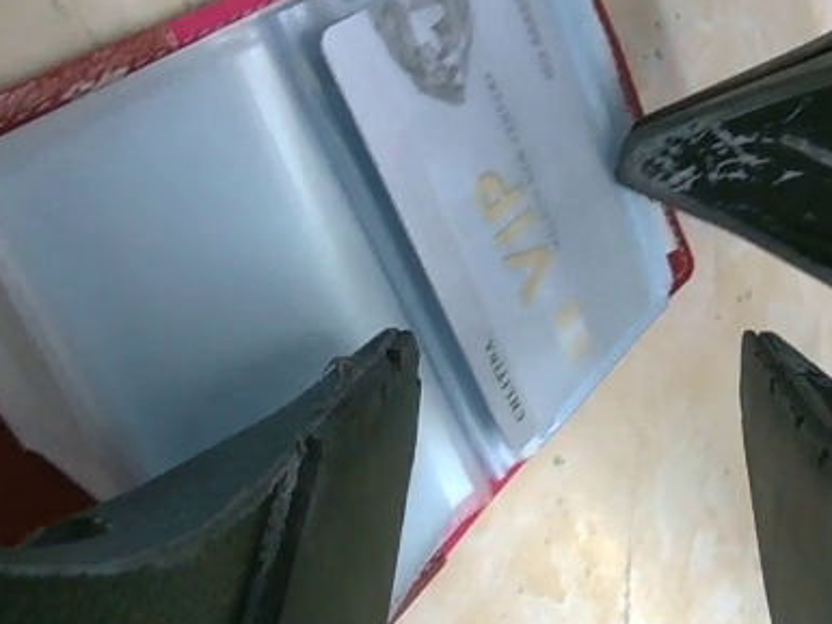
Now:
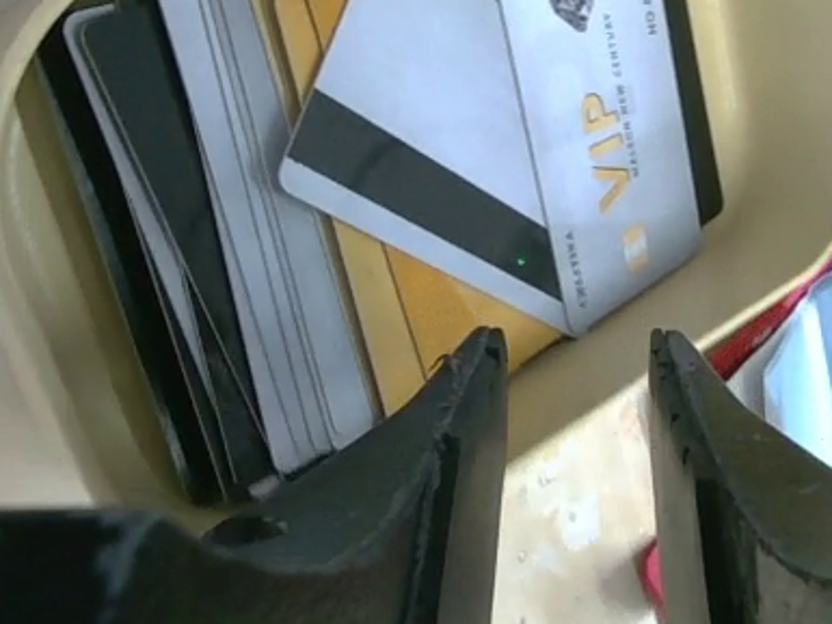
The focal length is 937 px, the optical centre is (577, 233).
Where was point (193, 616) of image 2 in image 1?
on the gripper
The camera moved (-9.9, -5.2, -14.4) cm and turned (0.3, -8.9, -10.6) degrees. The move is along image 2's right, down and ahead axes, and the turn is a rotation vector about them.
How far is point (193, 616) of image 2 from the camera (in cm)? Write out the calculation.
Match in image 1: it moves with the camera, so can't triangulate
Depth: about 3.8 cm
